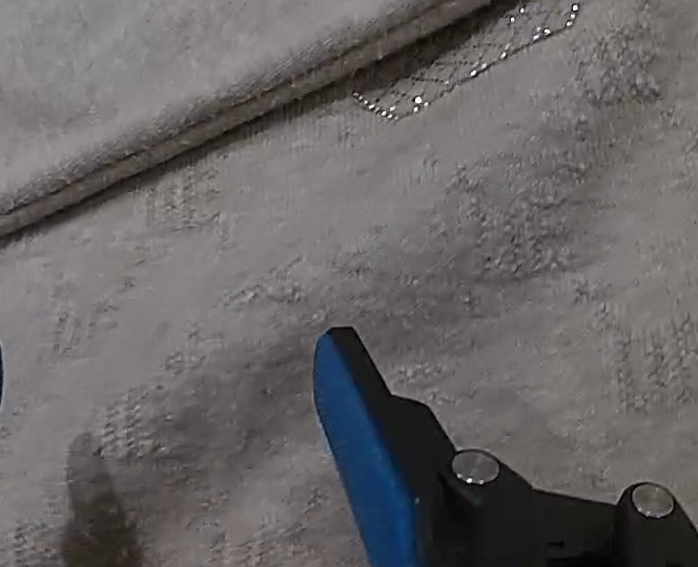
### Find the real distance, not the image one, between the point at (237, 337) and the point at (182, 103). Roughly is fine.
0.07 metres.

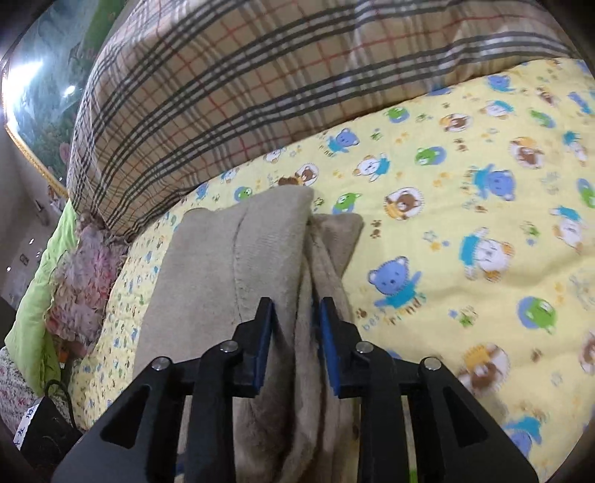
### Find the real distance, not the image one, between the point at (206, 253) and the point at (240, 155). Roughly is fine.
0.18 metres.

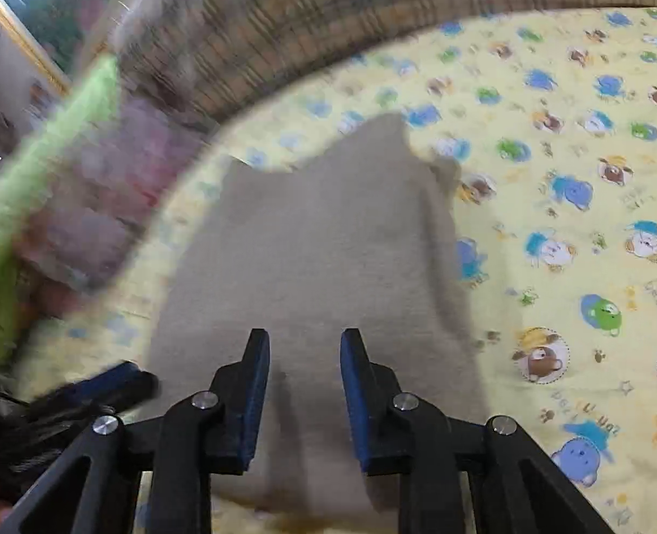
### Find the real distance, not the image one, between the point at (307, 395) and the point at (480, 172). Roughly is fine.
0.20 metres.

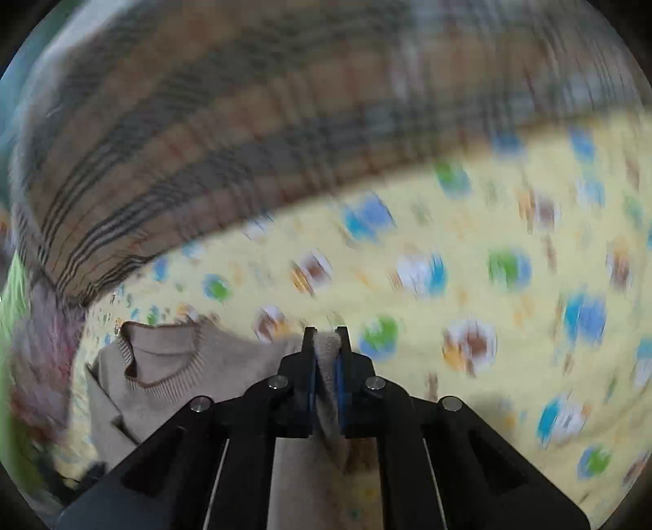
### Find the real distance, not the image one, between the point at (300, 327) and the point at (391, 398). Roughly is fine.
0.11 metres.

